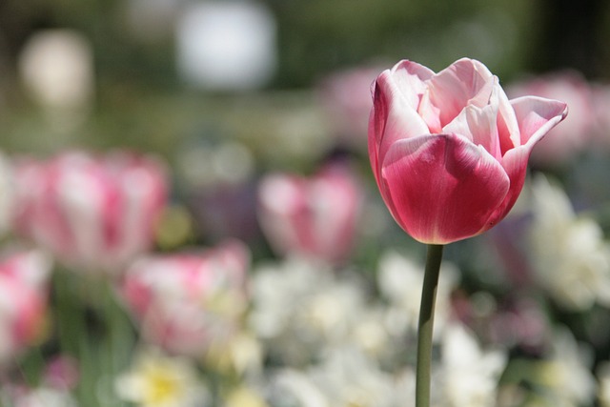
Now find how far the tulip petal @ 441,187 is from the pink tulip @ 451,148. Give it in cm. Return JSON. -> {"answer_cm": 1.4}
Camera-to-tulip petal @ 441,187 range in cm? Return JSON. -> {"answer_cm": 43.7}
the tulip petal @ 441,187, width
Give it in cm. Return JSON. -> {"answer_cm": 3.9}
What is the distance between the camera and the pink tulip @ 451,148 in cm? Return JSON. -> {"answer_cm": 43.0}
